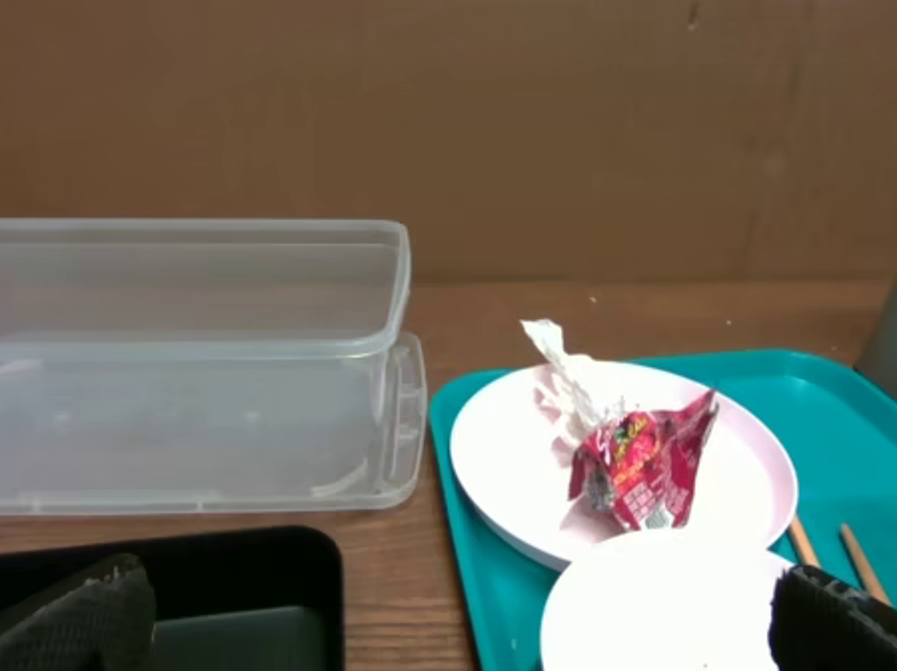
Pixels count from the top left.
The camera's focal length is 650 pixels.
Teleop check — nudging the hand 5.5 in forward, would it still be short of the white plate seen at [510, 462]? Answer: Yes
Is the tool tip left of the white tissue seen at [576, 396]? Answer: Yes
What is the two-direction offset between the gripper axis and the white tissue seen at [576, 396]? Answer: Right by 6.7 cm, down by 12.3 cm
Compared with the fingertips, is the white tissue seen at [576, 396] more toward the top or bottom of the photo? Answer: Top
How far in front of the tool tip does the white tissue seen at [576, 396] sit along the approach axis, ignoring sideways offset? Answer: 27.8 cm
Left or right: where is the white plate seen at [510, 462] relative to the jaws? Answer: Right
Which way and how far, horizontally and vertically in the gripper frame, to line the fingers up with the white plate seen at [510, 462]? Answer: Right by 2.5 cm, down by 14.4 cm
